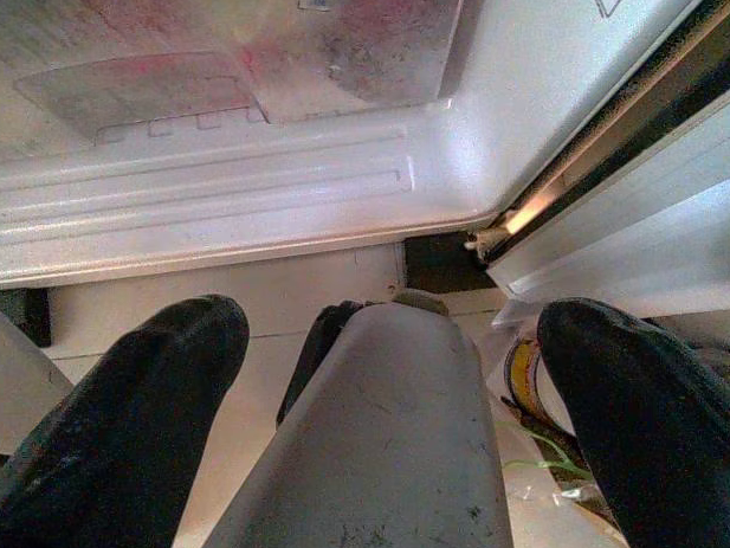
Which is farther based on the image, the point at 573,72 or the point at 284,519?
the point at 573,72

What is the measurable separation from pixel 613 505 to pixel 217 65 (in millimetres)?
390

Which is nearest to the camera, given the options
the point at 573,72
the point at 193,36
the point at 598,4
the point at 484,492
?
the point at 484,492

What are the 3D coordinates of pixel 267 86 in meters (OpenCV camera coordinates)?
(-0.082, -0.158, 0.401)

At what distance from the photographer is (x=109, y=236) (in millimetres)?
474

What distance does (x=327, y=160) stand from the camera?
1.506ft

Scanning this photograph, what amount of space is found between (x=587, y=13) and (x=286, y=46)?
219mm

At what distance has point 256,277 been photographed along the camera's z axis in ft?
1.786

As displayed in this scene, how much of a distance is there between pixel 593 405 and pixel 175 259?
0.456 m

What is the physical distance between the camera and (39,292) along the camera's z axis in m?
0.538

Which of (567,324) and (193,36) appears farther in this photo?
(193,36)

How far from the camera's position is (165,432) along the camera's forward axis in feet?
0.235

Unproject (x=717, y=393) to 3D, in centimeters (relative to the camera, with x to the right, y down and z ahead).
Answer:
(4.8, 1.6, 6.5)

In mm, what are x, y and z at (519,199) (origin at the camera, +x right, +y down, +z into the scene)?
(124, -60, 381)

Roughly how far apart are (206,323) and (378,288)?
1.474ft

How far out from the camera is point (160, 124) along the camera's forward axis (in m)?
0.460

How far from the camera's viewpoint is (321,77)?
0.391 m

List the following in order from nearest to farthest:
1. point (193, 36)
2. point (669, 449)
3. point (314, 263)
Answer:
point (669, 449) → point (193, 36) → point (314, 263)

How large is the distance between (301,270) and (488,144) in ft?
0.814

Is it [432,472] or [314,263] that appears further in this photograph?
[314,263]

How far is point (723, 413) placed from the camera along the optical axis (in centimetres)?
6.2

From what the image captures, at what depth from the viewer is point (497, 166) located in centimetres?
39.4

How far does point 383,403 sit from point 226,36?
1.036ft
